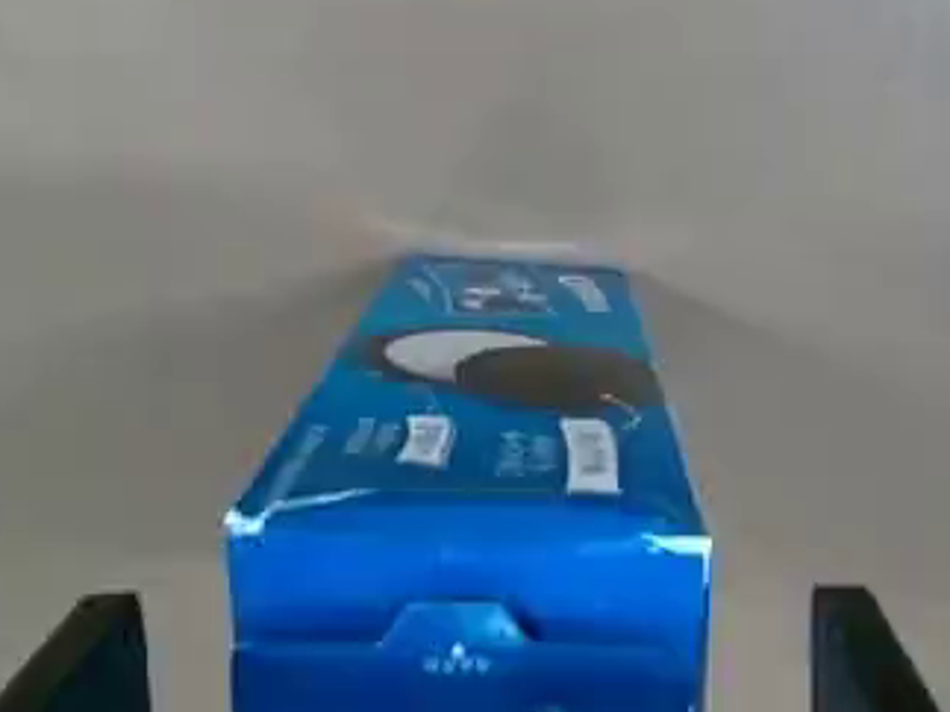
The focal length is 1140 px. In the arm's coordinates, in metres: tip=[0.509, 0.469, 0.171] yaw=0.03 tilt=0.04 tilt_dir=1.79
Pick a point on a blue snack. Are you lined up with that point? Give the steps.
Blue snack: pixel (469, 639)
Going straight down, the gripper lands at: (488, 598)
Offset right in the image ~ -0.001 m
Offset up in the image ~ 0.001 m
Image right, in the arm's axes = (cos(yaw), sin(yaw)) = (cos(0.03), sin(0.03)) = (1.000, 0.030)
Image up, in the arm's axes = (-sin(yaw), cos(yaw)) = (-0.030, 1.000)
Move = offset right * image right + offset up * image up = -0.001 * (1.000, 0.030) + 0.001 * (-0.030, 1.000) = (-0.001, 0.001) m
Target = tip + move = (0.509, 0.469) + (-0.001, 0.001) = (0.508, 0.470) m
Length of the move = sqrt((-0.001)**2 + 0.001**2) = 0.001 m
Lined up (within 0.02 m)? 0.001 < 0.02, so yes
